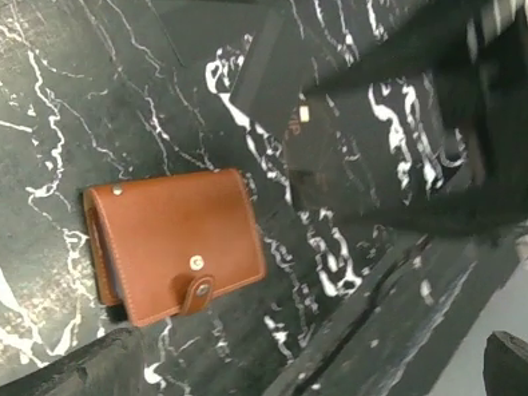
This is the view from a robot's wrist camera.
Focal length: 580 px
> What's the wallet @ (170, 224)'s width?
Roughly 111 millimetres
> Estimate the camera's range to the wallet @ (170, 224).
Roughly 354 millimetres
